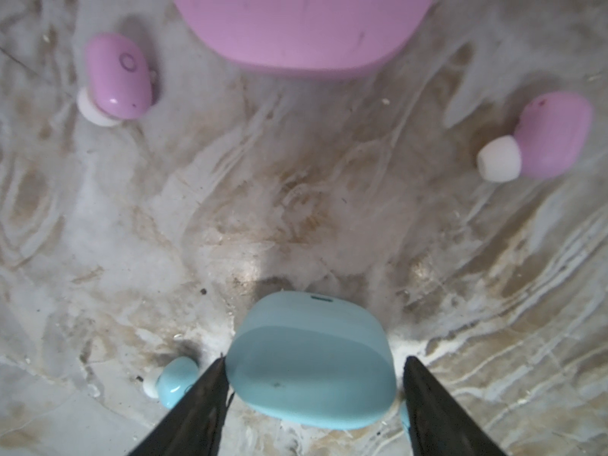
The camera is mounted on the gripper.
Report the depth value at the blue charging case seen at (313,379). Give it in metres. 0.083
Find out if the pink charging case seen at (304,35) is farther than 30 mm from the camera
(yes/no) yes
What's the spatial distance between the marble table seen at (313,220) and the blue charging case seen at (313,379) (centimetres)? 4.9
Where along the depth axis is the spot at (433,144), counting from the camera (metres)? 0.080
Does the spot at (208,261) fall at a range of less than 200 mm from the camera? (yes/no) yes
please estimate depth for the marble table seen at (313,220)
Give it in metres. 0.094
